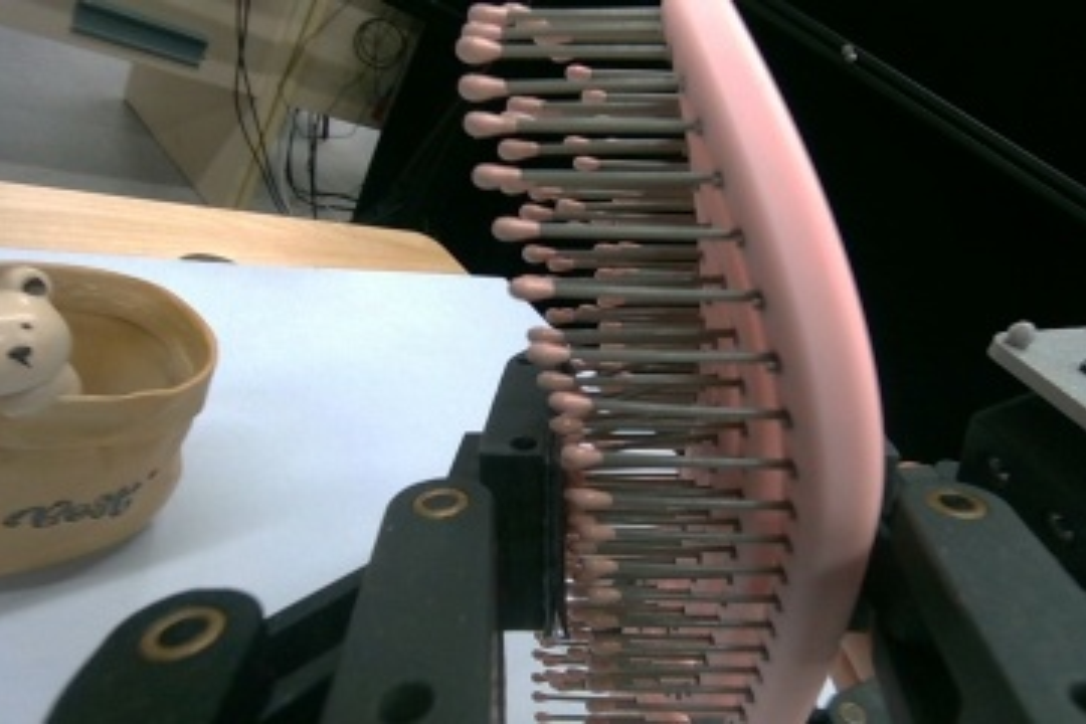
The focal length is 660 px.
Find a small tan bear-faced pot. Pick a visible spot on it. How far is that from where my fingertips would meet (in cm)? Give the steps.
Where the fingertips would meet: at (644, 405), depth ≈ 11.4 cm
Small tan bear-faced pot: at (61, 472), depth ≈ 19.0 cm
Forward = object depth − fingertip depth = 19.0 − 11.4 = 7.6 cm
Right of the fingertips ≈ -16.4 cm
Down from the fingertips ≈ 2.5 cm
Total distance = √(forward² + right² + down²) = √(7.6² + (-16.4)² + 2.5²) = 18.2 cm
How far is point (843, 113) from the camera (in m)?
1.065
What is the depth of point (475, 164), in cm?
142.5
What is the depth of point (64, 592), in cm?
21.2
